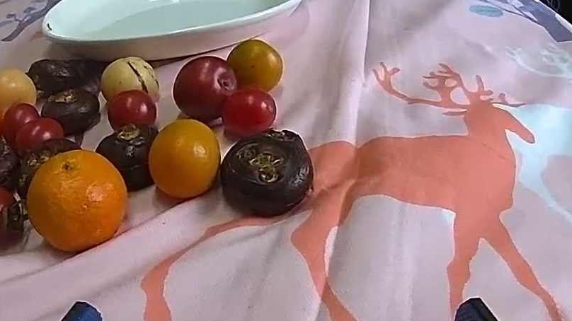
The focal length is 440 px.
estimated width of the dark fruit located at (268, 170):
4.3 centimetres
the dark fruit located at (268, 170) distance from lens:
19.6 centimetres
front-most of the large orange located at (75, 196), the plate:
the large orange
